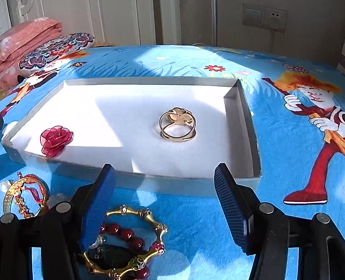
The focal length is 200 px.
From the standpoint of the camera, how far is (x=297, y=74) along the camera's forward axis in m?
0.36

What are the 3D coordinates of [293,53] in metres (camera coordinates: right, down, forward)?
(0.478, -0.324, 0.638)

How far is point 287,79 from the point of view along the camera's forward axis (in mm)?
337

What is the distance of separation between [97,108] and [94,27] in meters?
0.92

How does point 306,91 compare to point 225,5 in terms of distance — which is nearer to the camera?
point 306,91

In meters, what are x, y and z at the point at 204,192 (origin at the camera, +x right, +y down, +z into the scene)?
(0.027, 0.045, 0.168)

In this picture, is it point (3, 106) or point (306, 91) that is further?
point (3, 106)

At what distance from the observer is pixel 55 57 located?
639mm

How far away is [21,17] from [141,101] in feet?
6.09

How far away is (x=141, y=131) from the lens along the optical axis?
243 millimetres

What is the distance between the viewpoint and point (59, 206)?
7.2 centimetres

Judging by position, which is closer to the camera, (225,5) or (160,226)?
(160,226)

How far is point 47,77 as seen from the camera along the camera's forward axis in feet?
1.33

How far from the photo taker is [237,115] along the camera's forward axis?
25.3 centimetres

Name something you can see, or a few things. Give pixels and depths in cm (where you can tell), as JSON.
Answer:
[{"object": "shallow white tray", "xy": [150, 81], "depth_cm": 29.1}, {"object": "red rose brooch", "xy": [56, 140], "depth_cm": 20.9}, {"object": "gold ring", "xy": [177, 125]}, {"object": "red cord bracelet", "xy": [27, 197]}]

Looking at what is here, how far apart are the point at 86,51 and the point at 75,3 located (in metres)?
0.71

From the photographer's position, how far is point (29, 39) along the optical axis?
849 millimetres

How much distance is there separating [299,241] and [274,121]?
0.21 meters
